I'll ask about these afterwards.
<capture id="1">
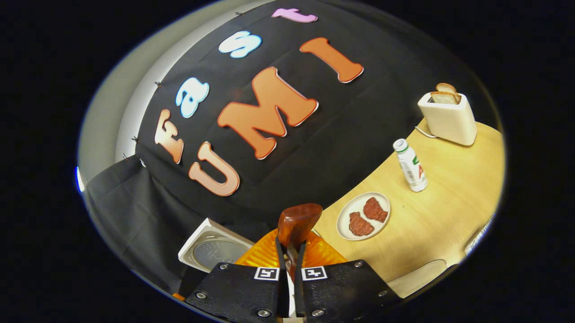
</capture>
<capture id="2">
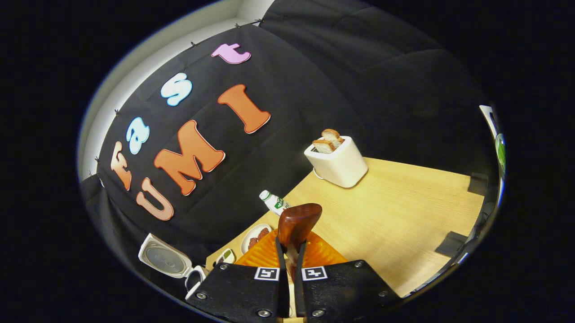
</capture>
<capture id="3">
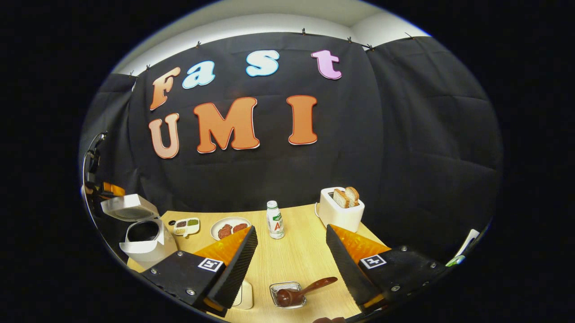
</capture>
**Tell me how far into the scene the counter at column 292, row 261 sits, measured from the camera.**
Roughly 14.8 inches.

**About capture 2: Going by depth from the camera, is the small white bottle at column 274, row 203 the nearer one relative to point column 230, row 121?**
Yep.

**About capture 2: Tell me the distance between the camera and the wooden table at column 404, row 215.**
It's about 9.0 inches away.

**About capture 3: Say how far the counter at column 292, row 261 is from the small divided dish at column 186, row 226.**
Straight line: 22.4 inches.

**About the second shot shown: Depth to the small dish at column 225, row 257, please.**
The depth is 21.0 inches.

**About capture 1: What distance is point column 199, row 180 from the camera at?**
That's 29.2 inches.

